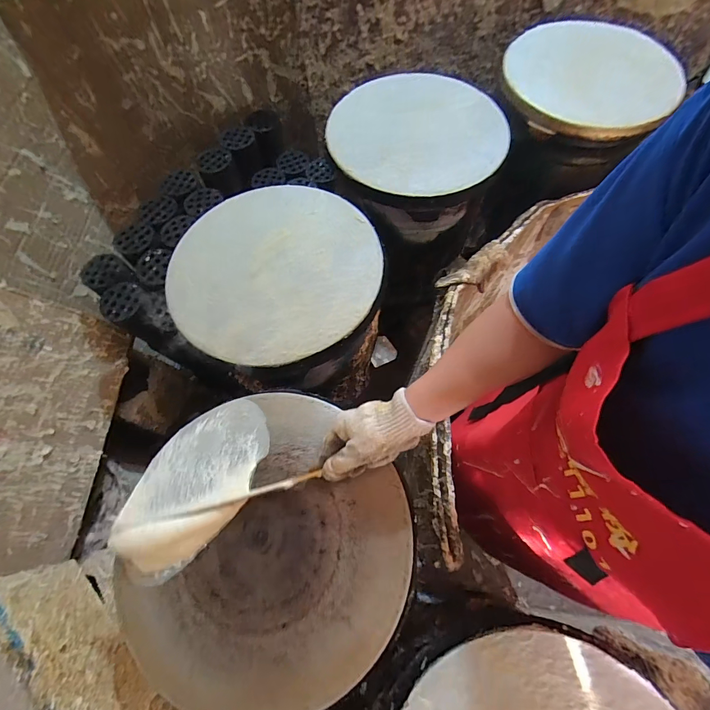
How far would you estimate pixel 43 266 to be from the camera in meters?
1.009

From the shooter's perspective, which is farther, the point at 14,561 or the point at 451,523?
the point at 14,561

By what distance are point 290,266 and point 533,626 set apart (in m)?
0.624

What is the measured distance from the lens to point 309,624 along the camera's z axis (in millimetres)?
426

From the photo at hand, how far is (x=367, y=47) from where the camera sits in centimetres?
119.6

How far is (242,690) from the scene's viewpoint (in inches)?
15.89

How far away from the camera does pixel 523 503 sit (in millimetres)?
456

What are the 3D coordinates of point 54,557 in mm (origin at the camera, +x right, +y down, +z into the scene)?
(-699, 470, 821)

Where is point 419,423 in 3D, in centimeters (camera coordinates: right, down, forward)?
(7.3, 7.8, 40.2)

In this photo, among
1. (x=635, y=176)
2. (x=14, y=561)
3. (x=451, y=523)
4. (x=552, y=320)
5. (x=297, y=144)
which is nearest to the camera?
(x=635, y=176)

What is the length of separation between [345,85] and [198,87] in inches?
21.23

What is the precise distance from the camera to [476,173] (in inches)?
28.78

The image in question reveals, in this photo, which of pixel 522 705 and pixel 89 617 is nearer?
pixel 522 705

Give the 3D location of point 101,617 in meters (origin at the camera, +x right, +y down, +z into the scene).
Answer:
(-0.425, 0.439, 0.592)

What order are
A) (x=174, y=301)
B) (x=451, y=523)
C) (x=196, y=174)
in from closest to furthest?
(x=451, y=523) < (x=174, y=301) < (x=196, y=174)

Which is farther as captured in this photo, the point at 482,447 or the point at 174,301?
the point at 174,301

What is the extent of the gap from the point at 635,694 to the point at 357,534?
1.173ft

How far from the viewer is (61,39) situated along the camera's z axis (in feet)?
3.048

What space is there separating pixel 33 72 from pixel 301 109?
0.725m

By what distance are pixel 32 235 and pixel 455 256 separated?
1176 mm

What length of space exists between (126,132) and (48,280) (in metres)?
0.570

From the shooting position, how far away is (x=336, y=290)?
0.607 meters

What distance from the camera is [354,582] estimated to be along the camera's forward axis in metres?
0.443
